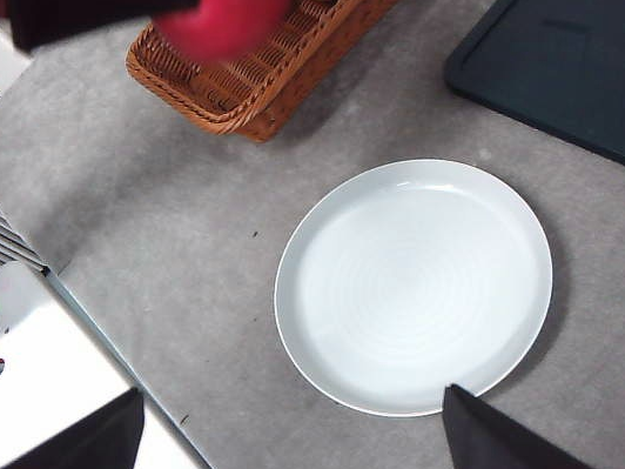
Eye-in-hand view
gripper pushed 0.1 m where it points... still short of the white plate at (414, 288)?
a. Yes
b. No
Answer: a.
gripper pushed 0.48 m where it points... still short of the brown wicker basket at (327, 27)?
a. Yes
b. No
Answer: b.
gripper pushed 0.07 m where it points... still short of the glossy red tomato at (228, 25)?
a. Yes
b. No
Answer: a.
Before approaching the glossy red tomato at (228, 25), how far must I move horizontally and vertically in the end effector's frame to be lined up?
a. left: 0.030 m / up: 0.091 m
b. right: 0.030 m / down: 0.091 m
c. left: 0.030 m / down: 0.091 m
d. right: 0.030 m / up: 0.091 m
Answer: a.
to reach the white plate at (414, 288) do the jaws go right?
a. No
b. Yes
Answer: b.
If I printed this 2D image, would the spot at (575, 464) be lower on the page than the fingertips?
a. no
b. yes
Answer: b.
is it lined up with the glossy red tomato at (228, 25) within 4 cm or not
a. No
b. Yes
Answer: a.
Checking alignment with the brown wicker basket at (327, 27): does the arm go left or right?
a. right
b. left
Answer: a.
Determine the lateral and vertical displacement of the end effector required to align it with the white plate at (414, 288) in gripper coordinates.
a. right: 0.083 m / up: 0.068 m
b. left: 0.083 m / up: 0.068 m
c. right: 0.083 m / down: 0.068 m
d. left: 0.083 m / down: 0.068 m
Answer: c.
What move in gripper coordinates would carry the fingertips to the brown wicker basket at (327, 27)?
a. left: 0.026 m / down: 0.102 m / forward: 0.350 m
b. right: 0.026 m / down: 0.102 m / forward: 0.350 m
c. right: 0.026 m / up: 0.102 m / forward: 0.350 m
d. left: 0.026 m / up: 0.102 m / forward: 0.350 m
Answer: c.
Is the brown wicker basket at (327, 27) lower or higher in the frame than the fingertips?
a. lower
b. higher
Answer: b.
